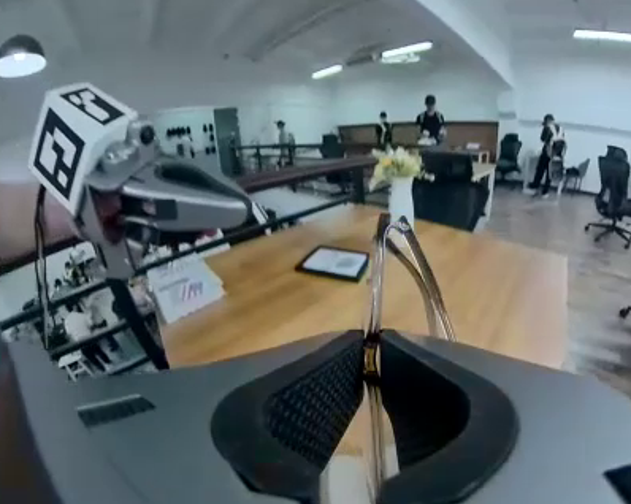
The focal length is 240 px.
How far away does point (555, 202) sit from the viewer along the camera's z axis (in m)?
2.94

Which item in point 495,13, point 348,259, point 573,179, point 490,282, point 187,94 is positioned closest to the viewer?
point 490,282

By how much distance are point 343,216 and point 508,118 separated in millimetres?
5414

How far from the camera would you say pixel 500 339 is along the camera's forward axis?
0.40m

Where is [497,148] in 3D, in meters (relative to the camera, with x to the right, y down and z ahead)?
(4.095, -2.323, 4.141)

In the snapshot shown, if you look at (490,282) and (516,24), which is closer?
(490,282)

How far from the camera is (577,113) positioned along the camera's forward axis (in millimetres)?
2385

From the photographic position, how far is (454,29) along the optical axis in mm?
1401

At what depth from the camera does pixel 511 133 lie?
3.67 metres

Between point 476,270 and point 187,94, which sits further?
point 187,94

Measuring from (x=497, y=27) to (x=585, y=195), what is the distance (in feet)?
12.64

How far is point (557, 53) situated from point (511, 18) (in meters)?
1.30

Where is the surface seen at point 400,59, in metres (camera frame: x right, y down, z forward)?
(1.616, -4.081, 3.887)

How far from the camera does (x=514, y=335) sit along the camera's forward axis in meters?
0.40

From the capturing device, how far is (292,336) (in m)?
0.52

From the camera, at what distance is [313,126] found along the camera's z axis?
6.00 meters

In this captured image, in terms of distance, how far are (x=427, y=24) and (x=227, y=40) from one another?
504.1 centimetres

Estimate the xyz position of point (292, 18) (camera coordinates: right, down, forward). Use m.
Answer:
(-0.721, -4.370, 3.425)

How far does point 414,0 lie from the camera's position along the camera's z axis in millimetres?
1072

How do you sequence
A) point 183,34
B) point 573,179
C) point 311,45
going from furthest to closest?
point 311,45
point 183,34
point 573,179

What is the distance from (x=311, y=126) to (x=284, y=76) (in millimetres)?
1642

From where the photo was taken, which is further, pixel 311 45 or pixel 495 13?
pixel 311 45

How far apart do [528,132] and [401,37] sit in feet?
11.66
